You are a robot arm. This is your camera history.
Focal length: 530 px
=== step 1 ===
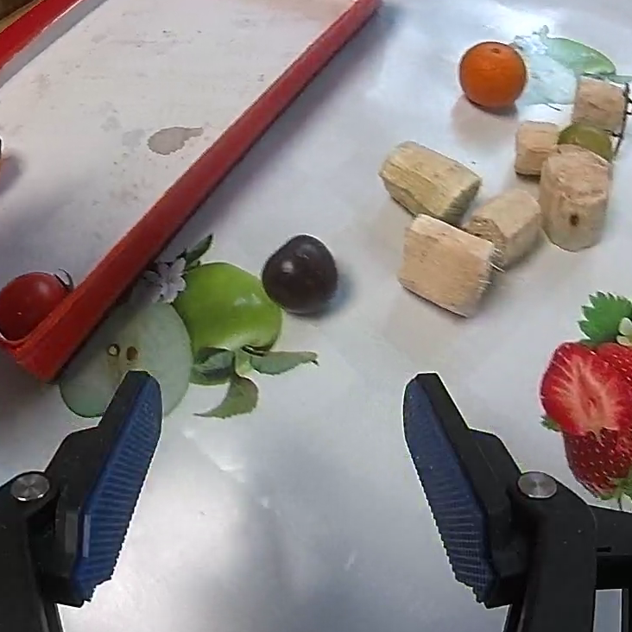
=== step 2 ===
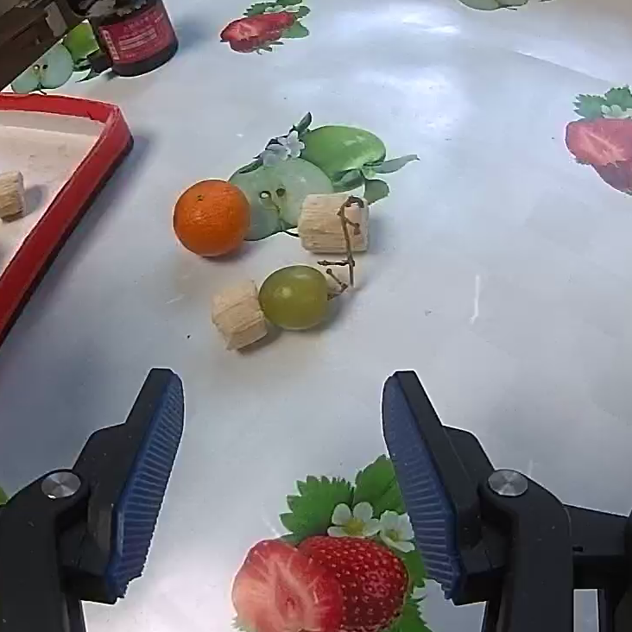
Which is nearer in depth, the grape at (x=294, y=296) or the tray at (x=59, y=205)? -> The grape
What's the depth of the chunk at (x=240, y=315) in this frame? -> 8.1 inches
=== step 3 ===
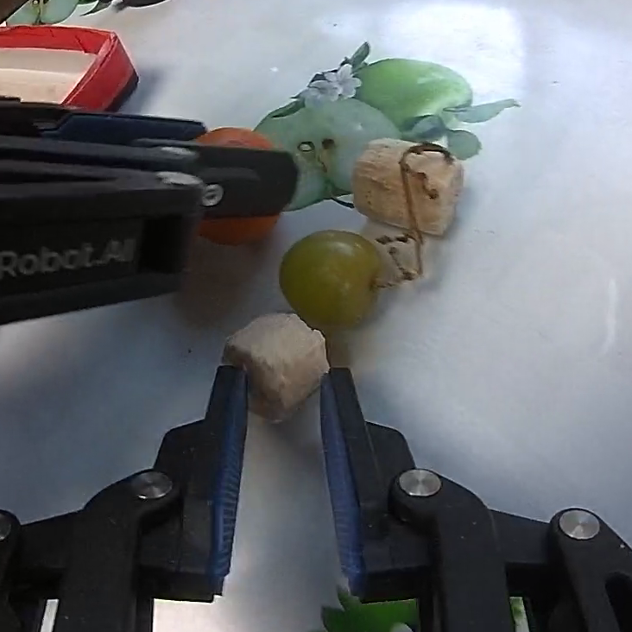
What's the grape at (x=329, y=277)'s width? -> 1.1 inches
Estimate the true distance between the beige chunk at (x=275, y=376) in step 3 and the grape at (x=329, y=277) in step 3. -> 1.2 inches
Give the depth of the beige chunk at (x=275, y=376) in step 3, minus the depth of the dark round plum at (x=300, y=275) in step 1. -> -2.8 inches
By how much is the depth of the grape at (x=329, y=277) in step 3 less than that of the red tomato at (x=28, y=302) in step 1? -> 2.1 inches
